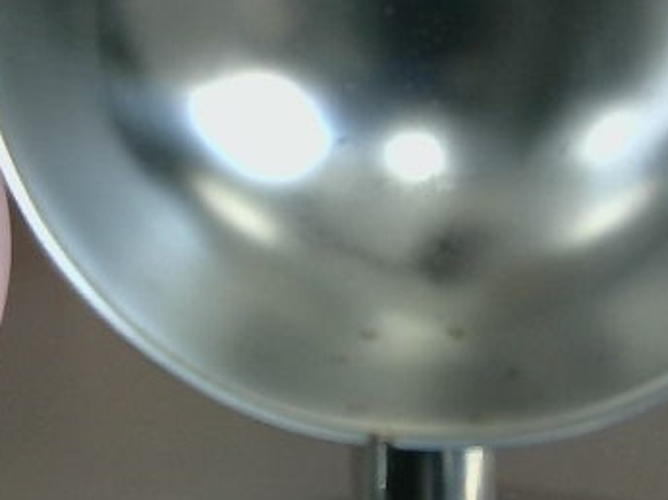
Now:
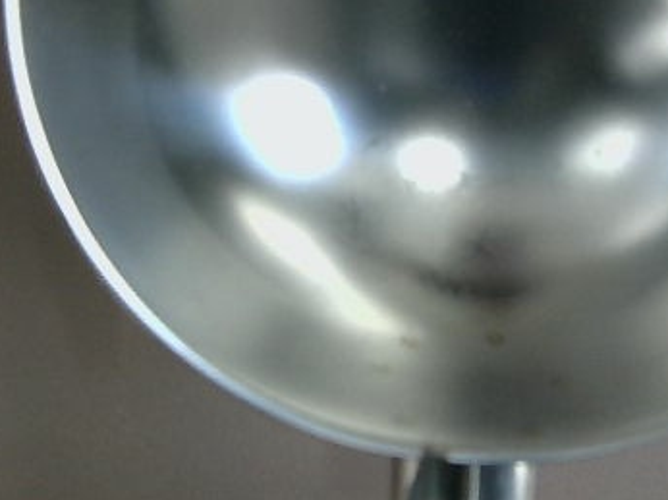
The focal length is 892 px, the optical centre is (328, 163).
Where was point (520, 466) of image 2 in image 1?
on the gripper
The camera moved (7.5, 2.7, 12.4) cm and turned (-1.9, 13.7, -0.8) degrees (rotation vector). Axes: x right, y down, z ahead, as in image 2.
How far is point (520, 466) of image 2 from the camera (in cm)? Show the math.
In image 1: it moves with the camera, so can't triangulate
Depth ~ 11.1 cm
